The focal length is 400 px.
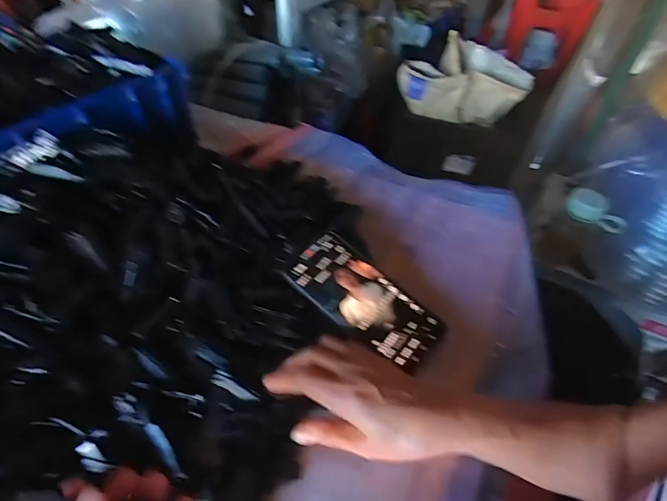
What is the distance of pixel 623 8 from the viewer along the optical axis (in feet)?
2.67

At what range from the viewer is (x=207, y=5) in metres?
0.84

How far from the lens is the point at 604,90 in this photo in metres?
0.91

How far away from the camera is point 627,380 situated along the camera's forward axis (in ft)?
1.73

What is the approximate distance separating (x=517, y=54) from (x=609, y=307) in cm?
191.5

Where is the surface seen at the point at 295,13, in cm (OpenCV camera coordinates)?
(-9.5, -59.2, 100.2)

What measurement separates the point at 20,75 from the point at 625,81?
42.89 inches

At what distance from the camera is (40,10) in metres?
1.60

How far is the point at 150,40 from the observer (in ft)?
2.54

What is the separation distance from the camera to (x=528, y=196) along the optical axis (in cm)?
118.1

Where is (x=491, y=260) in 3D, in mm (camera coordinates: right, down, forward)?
(194, 13, 493)

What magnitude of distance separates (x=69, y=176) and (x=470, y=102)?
1.04 m

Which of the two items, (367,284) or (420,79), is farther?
(420,79)

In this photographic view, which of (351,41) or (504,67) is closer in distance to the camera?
(504,67)

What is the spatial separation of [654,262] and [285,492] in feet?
2.53

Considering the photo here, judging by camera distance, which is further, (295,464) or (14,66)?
(14,66)

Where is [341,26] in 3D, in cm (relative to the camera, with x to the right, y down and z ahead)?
(2.3, -67.1, 120.6)

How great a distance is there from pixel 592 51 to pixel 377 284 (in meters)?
0.84

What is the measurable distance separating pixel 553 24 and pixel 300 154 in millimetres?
2083

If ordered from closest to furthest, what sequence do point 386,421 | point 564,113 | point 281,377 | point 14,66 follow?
1. point 386,421
2. point 281,377
3. point 14,66
4. point 564,113

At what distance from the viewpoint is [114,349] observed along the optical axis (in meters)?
0.35

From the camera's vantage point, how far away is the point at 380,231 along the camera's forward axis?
0.51 meters

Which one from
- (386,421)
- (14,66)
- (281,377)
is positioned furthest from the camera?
(14,66)
